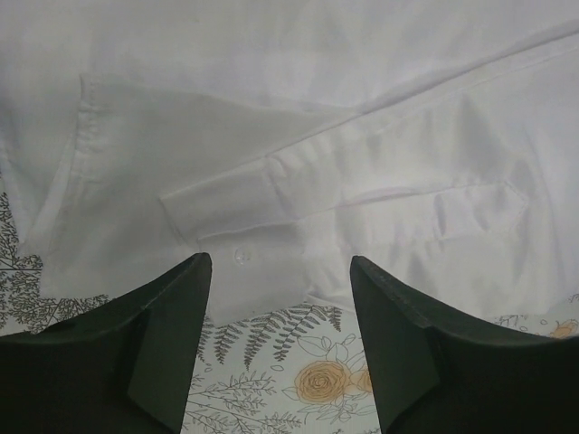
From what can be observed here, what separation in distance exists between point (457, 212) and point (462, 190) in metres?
0.01

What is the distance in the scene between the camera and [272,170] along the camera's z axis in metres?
0.19

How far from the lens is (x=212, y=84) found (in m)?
0.17

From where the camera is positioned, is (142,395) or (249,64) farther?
(249,64)

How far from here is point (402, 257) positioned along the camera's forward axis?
21.8 centimetres

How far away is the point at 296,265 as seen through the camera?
21.3 centimetres

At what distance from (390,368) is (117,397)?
69 mm

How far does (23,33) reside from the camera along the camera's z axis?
6.16 inches

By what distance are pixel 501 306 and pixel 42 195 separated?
0.956ft

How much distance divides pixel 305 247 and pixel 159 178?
9.0 cm

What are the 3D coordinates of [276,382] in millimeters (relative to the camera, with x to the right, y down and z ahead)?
(-4, 113, 245)

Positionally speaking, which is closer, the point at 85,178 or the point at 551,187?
the point at 85,178

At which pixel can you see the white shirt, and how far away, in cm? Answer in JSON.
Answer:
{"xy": [362, 99], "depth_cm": 18.3}

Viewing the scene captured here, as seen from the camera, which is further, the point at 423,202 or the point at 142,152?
the point at 423,202

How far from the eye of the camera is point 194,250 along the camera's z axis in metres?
0.20

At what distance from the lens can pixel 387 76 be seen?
180 millimetres

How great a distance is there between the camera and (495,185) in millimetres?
208

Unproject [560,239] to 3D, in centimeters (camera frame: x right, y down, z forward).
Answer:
(18.0, 1.2, 22.7)
